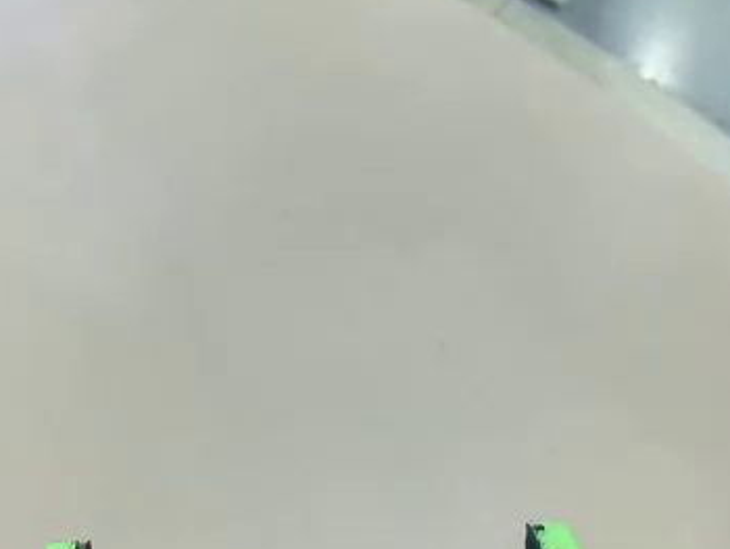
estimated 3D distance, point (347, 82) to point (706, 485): 0.345 m
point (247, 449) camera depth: 0.336 m
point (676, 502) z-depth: 0.300 m
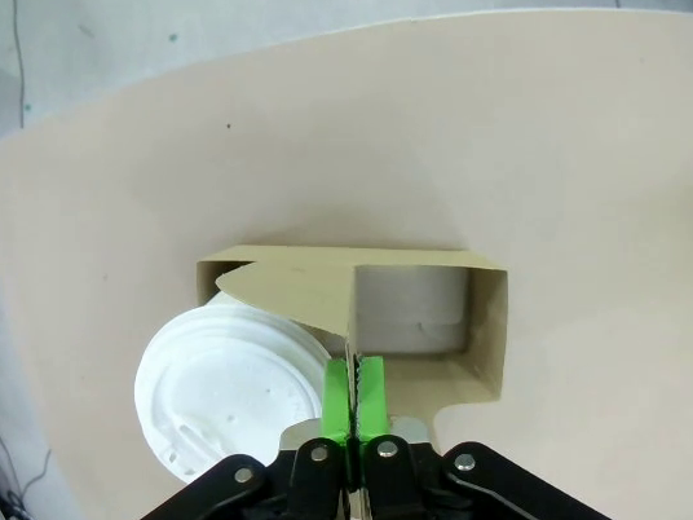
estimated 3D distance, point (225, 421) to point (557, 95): 0.330 m
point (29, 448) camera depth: 1.379 m
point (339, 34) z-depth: 0.329 m
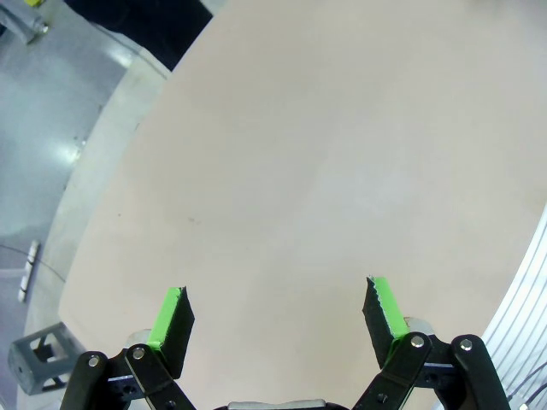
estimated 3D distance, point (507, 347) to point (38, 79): 2.906 m
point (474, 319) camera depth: 0.337 m
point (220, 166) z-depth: 0.428 m
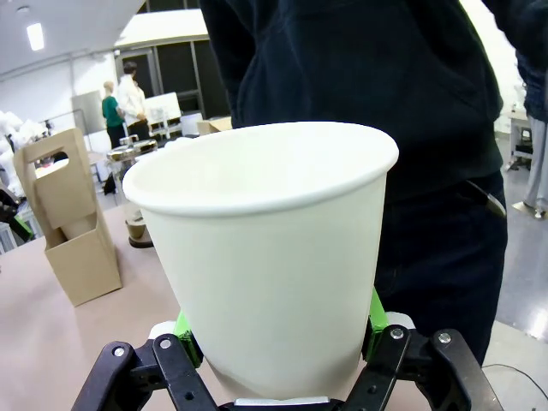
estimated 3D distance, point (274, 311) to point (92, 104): 6.440 m
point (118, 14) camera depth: 3.408 m
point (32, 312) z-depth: 0.350 m
